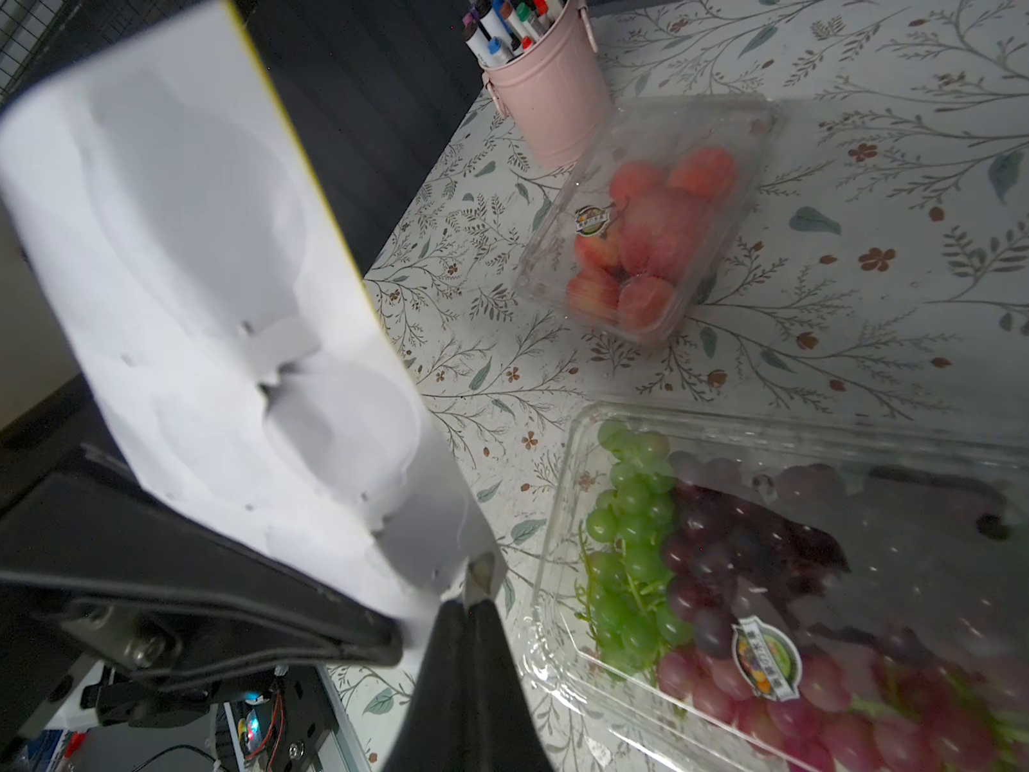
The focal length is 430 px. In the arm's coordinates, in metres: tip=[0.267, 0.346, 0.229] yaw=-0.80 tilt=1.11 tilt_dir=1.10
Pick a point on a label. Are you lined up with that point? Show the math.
Label: pixel (764, 652)
Spot straight below the gripper: (668, 649)
Offset right in the picture ~ 0.046 m
Offset up in the picture ~ -0.003 m
Picture right, in the arm's axes = (cos(yaw), sin(yaw)) = (cos(-0.80), sin(-0.80)) = (0.697, -0.717)
Picture up, in the arm's axes = (-sin(yaw), cos(yaw)) = (0.717, 0.697)
Move = offset right * picture right + offset up * picture up = 0.046 * (0.697, -0.717) + (-0.003) * (0.717, 0.697) = (0.030, -0.035) m
Target = tip + move = (0.267, 0.346) + (0.030, -0.035) = (0.297, 0.311) m
Length of the move = sqrt(0.030**2 + (-0.035)**2) = 0.046 m
Lined up (within 0.02 m)? 0.046 >= 0.02, so no
